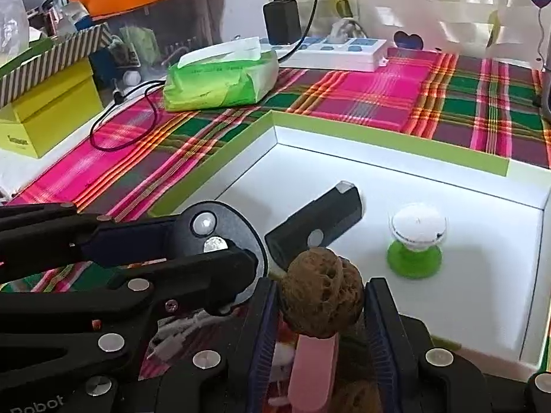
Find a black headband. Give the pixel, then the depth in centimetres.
This image doesn't seem to have a black headband in it.
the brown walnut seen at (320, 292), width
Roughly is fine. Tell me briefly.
Around 3 cm across.
